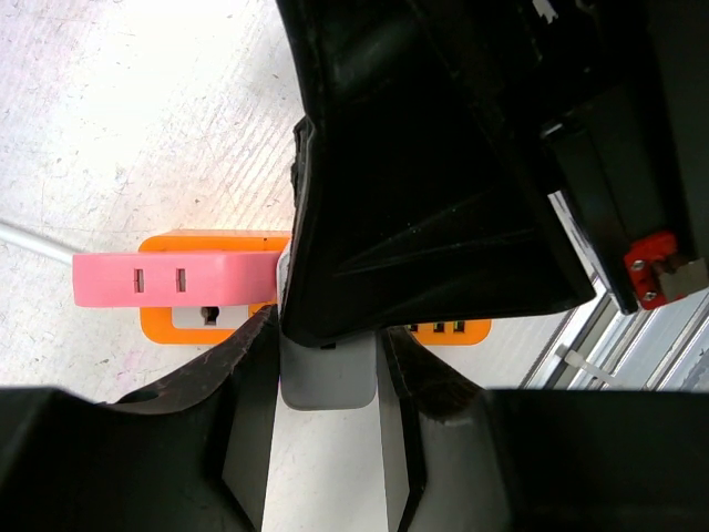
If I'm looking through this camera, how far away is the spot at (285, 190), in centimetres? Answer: 21.6cm.
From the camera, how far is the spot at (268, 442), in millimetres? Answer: 120mm.
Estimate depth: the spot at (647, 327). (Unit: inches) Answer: 9.6in.
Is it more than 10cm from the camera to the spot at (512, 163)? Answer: No.
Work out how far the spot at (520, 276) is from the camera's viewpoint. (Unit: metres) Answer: 0.092m.
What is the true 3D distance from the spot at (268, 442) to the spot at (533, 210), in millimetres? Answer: 92mm.
